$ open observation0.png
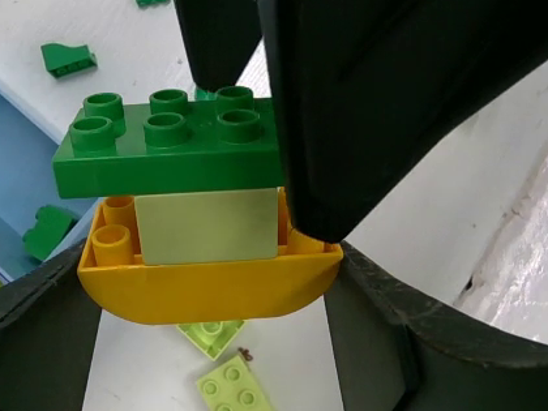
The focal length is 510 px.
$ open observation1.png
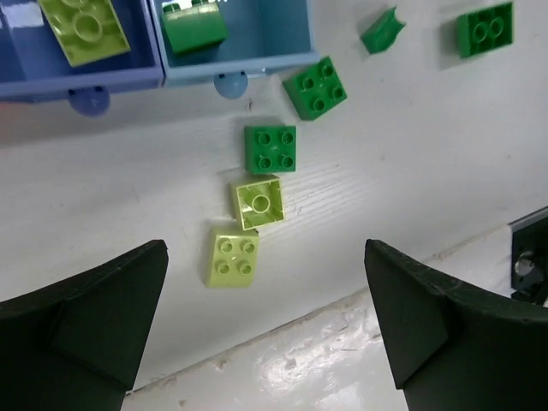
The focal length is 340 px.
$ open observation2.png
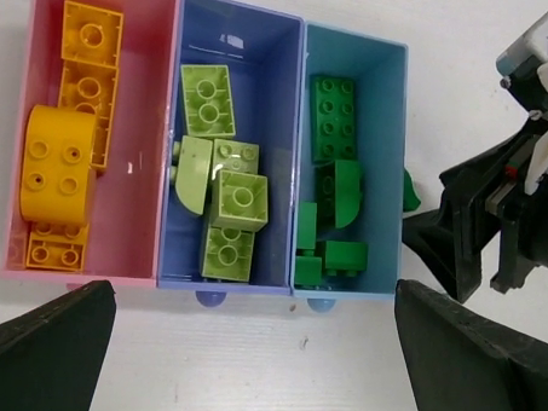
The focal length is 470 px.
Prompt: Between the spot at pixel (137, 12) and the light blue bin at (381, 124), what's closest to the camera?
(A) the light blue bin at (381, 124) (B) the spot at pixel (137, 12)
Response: (B) the spot at pixel (137, 12)

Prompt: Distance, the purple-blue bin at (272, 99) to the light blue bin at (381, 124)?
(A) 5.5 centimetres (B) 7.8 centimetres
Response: (B) 7.8 centimetres

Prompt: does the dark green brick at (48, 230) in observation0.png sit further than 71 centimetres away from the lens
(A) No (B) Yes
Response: (A) No

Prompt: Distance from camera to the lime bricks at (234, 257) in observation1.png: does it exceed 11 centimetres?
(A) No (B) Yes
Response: (B) Yes

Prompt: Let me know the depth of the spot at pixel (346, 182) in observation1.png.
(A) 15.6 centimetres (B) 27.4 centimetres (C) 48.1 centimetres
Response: (B) 27.4 centimetres

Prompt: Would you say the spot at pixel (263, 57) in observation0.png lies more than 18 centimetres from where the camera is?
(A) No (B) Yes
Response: (B) Yes

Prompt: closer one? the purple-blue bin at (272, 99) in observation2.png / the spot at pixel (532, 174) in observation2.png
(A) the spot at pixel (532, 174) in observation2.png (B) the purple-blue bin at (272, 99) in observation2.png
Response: (A) the spot at pixel (532, 174) in observation2.png

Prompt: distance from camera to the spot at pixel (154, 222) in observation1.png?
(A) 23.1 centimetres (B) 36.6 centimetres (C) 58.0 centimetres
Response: (A) 23.1 centimetres

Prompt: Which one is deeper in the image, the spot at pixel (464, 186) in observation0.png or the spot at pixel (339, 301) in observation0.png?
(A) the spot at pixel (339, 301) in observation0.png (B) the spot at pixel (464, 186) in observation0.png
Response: (B) the spot at pixel (464, 186) in observation0.png

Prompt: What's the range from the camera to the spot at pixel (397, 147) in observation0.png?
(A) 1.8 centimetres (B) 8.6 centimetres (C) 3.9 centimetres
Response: (B) 8.6 centimetres

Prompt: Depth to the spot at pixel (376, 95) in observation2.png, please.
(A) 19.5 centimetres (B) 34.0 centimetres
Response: (B) 34.0 centimetres

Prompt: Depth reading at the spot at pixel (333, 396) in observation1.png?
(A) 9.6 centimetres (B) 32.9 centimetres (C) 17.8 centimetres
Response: (B) 32.9 centimetres

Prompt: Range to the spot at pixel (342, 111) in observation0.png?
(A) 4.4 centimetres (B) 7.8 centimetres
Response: (B) 7.8 centimetres

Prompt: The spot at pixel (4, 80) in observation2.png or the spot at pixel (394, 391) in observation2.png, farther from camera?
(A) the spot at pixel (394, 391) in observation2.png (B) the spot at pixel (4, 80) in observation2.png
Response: (A) the spot at pixel (394, 391) in observation2.png

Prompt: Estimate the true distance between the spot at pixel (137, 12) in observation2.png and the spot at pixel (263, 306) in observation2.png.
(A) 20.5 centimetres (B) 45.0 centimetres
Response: (A) 20.5 centimetres

